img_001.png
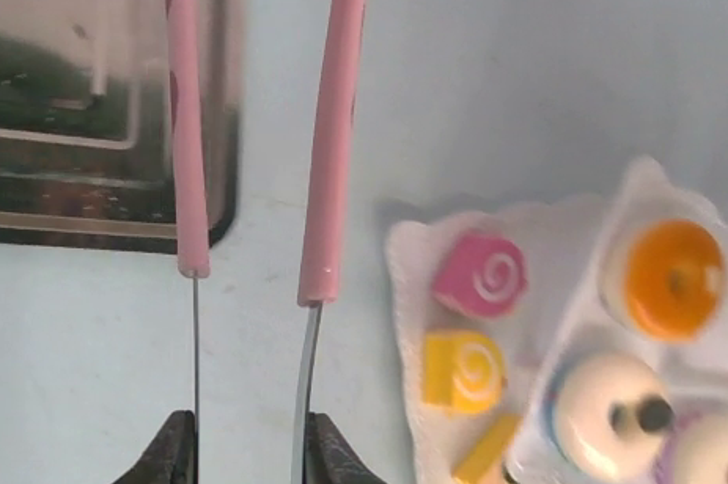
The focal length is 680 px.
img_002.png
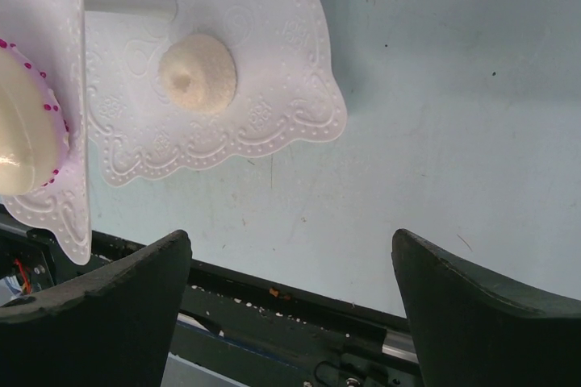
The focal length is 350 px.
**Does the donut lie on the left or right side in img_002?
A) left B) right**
A)

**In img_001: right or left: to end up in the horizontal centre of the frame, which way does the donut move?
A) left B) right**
A)

